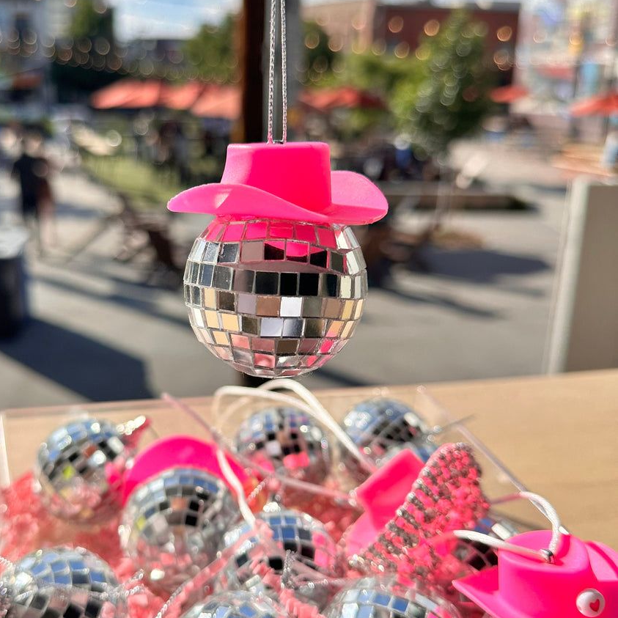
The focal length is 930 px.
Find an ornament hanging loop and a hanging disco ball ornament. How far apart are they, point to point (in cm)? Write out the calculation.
Ornament hanging loop: at (277, 14), depth ≈ 26.6 cm
Hanging disco ball ornament: at (278, 257), depth ≈ 25.4 cm
Gap in the image plane ≈ 7.1 cm
Depth gap = 26.6 - 25.4 = 1.2 cm
Total distance = √(gap in the image plane² + depth gap²) = √(7.1² + 1.2²) = 7.2 cm
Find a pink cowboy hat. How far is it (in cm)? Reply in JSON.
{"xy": [286, 187], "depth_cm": 25.4}
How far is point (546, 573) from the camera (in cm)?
27.0
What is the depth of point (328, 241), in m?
0.26
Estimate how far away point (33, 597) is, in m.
0.30
